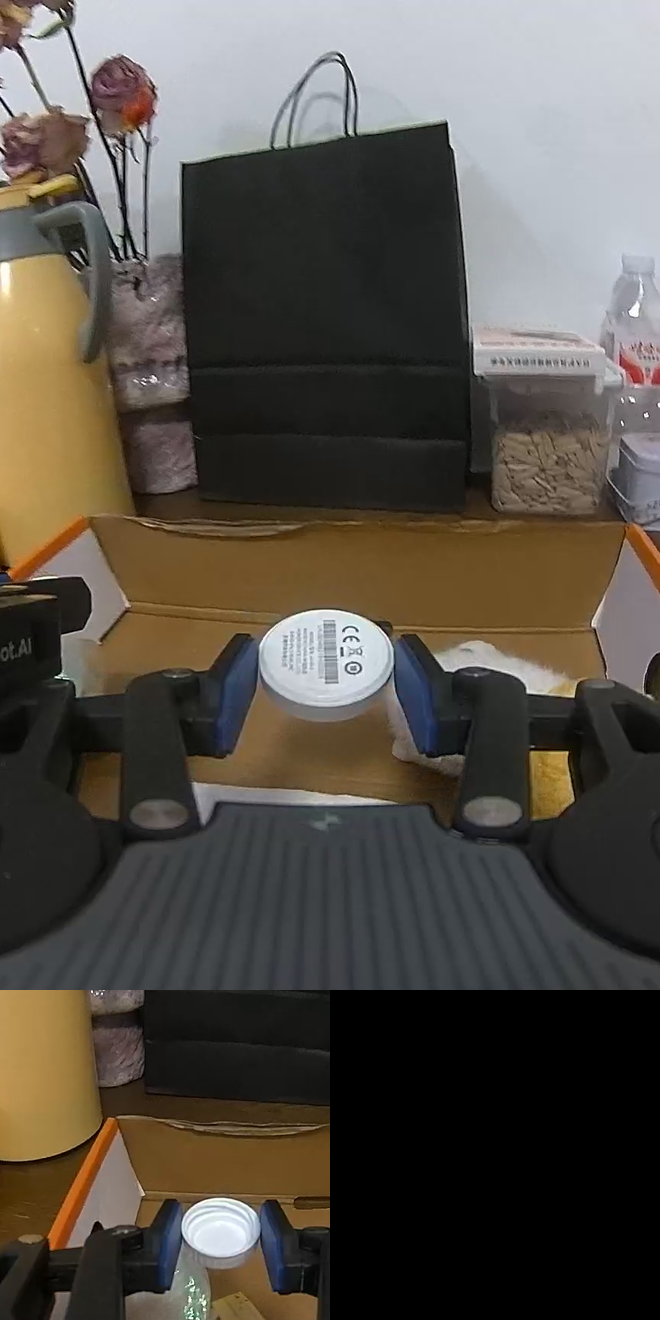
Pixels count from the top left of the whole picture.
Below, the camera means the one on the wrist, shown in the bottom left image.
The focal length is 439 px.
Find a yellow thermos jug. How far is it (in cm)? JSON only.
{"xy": [15, 1013], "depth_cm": 31.7}
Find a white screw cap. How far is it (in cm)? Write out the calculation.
Pixel: (220, 1232)
Edge pixels: (220, 1197), (220, 1269)
Size in pixels = 1269 - 1197 = 72 px
Actual size ~ 2.3 cm
Depth = focal length * actual size / size in pixels = 439 * 2.3 / 72 = 14.0 cm
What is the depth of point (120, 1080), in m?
0.504
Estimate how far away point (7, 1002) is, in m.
0.312
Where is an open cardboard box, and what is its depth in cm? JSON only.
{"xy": [314, 1139], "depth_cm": 30.0}
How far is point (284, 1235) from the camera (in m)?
0.111
